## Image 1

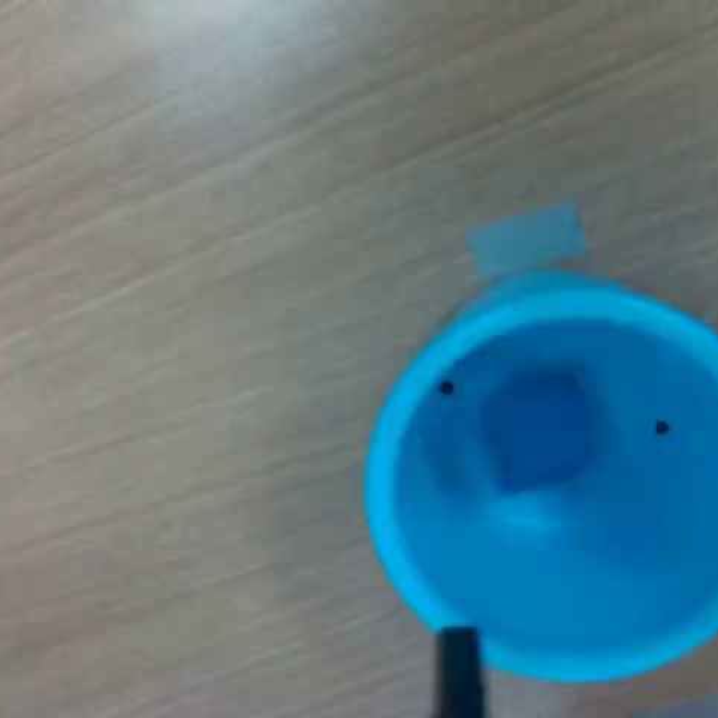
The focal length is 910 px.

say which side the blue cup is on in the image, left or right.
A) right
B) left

A)

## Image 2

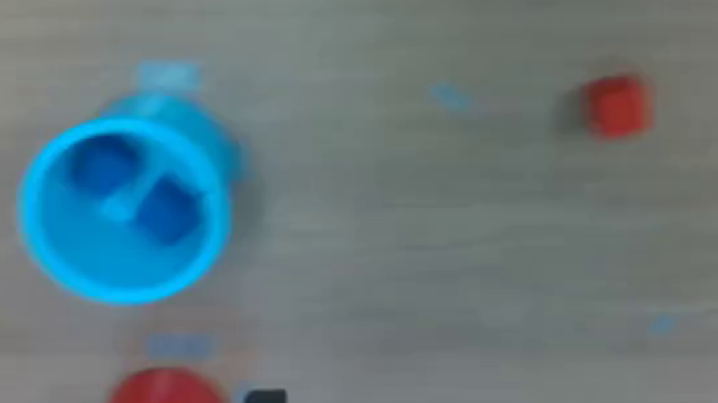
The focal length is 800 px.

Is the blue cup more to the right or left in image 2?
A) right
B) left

B)

